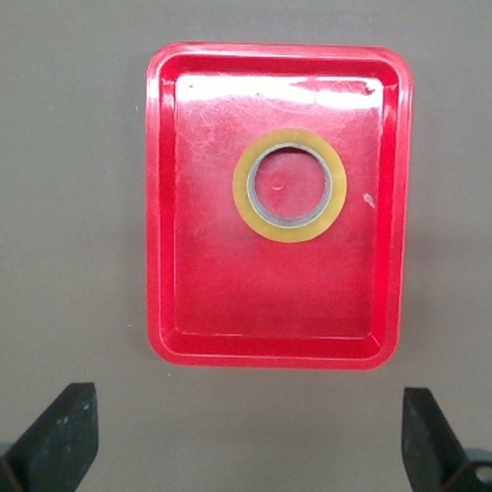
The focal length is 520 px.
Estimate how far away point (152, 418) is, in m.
0.59
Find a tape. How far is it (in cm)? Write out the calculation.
Position in the image: (299, 228)
Edge pixels: (289, 128), (289, 241)
Size in the image = 241 - 128 = 113 px
Real size ≈ 11.0 cm
Distance = focal length × real size / size in the image = 520 × 11.0 / 113 = 50.6 cm
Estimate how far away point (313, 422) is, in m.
0.59
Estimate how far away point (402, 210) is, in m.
0.53
